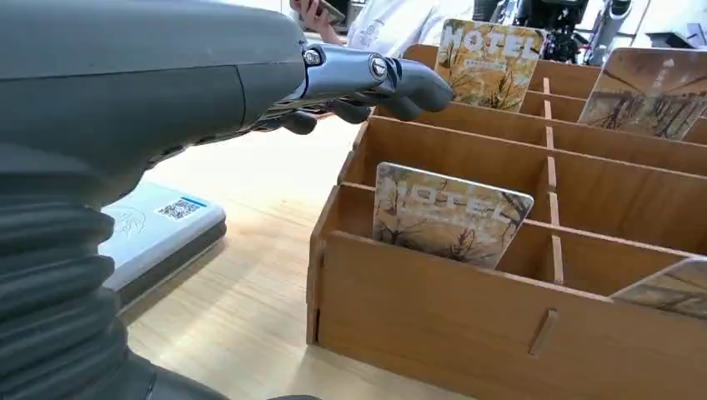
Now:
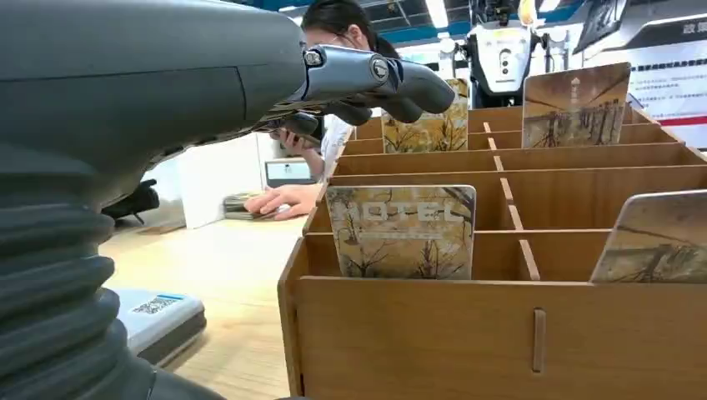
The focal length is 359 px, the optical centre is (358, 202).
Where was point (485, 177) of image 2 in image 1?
[533, 152]
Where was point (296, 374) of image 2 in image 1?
[314, 309]
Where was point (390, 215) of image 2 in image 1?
[438, 201]
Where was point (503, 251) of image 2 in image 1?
[533, 241]
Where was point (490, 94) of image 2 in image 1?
[545, 1]
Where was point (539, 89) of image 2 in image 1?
[624, 64]
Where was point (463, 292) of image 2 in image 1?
[488, 280]
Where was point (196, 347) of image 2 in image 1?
[215, 251]
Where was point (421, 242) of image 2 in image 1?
[460, 229]
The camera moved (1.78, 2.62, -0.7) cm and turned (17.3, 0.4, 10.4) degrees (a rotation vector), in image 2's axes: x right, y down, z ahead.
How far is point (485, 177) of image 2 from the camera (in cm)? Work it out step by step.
In image 1: (533, 152)
Lens distortion: small
Corrected for the turn = (533, 152) rotated by (-17.3, -0.4, -10.4) degrees = (526, 230)
Shift in y = 230 - 177 = 53 px
Pixels from centre = 230 - 202 = 28 px
Depth = (focal length · move down - pixels from centre · move ahead) / shift = (359 · 2.62 - 28 · (-0.7)) / 53 = (940.58 - (-19.6)) / 53 = 960.18 / 53 = 18.1 cm
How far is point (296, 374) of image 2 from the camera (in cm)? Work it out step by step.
In image 1: (314, 309)
Lens distortion: small
Corrected for the turn = (314, 309) rotated by (-17.3, -0.4, -10.4) degrees = (338, 451)
Shift in y = 451 - 374 = 77 px
Pixels from centre = 451 - 202 = 249 px
Depth = (focal length · move down - pixels from centre · move ahead) / shift = (359 · 2.62 - 249 · (-0.7)) / 77 = (940.58 - (-174.3)) / 77 = 1114.88 / 77 = 14.5 cm
